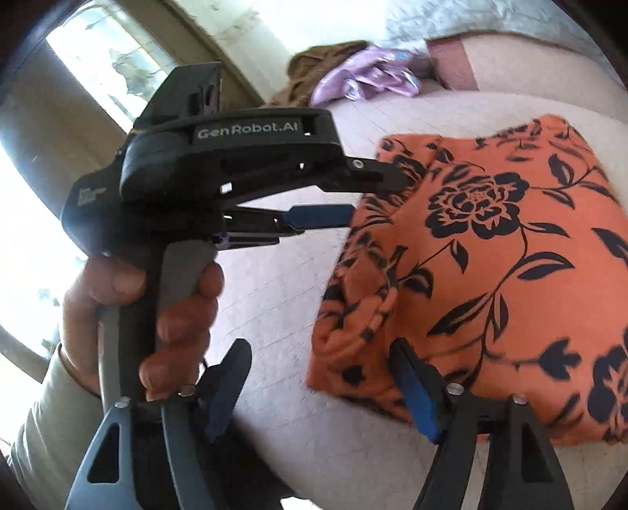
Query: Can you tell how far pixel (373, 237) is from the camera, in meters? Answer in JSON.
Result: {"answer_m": 0.171}
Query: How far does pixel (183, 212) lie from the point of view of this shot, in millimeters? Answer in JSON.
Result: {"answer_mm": 94}
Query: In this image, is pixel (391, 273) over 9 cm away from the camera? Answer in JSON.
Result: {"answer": true}
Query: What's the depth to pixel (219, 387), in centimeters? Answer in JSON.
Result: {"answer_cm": 7.7}
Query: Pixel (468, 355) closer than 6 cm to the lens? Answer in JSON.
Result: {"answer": false}
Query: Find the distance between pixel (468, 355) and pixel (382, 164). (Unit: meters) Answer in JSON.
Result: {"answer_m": 0.117}
